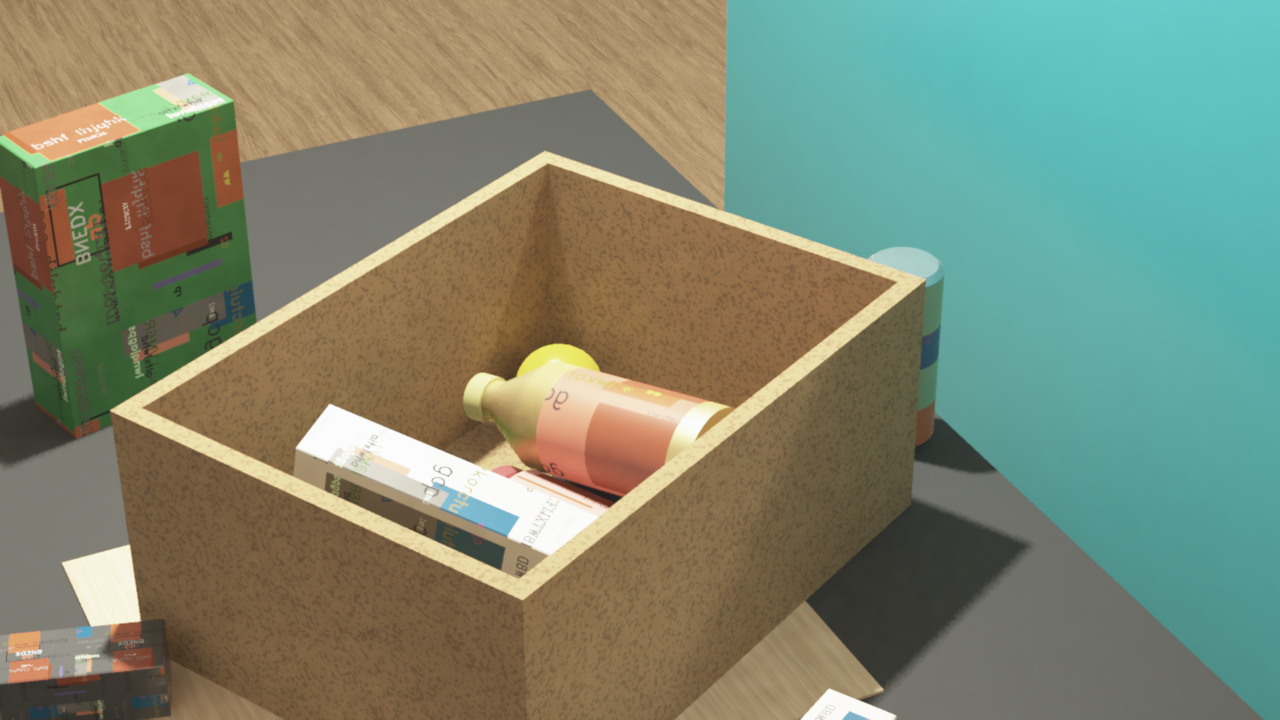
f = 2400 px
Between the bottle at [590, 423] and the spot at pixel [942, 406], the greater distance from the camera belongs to the spot at pixel [942, 406].
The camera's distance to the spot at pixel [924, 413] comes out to 162cm.
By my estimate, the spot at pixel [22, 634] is 141cm from the camera.
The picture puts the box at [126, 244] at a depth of 161cm.
